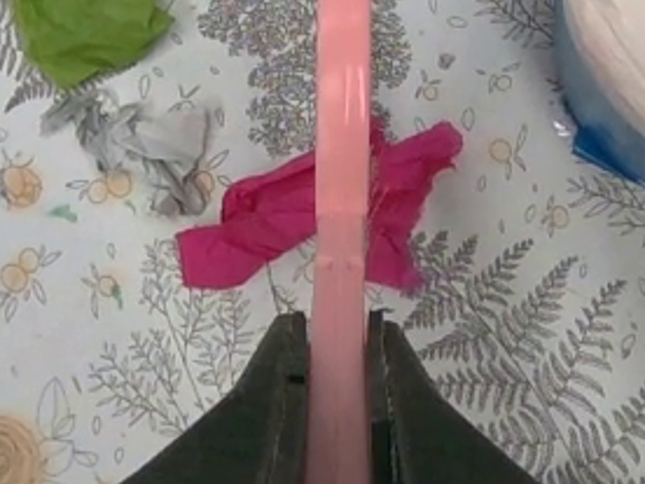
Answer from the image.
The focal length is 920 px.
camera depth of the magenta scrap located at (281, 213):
35.3 cm
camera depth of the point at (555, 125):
35.0 cm
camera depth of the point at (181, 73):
38.0 cm
